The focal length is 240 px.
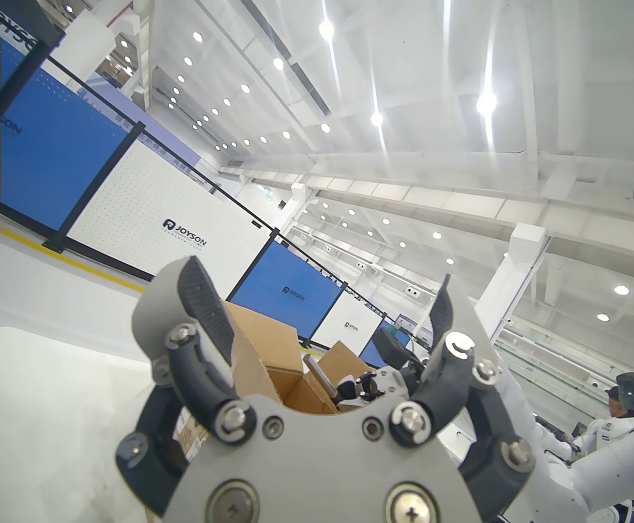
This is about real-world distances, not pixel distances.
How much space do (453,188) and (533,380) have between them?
311.16 inches

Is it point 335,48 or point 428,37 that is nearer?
point 428,37

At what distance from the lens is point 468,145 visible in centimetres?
741.9

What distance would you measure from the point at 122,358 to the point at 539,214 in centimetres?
932.3

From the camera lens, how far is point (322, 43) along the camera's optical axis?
274.71 inches

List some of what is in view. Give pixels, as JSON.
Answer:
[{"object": "pale sticker", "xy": [180, 421]}]

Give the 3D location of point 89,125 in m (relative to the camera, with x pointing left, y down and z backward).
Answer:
(1.710, -0.987, -1.586)

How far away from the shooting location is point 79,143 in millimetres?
1589

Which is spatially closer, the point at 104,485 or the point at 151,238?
the point at 104,485

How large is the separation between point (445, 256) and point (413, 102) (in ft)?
20.99

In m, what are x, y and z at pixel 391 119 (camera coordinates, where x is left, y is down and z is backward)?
(-2.342, -4.947, -8.128)

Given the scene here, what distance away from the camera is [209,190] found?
226.0 centimetres

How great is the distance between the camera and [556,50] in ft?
13.94

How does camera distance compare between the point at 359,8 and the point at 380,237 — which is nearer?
the point at 359,8

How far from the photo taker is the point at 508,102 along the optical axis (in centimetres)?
573.4

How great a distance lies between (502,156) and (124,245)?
9.31m

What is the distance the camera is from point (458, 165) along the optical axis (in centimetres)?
808.7

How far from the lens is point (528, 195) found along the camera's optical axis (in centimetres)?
703.1
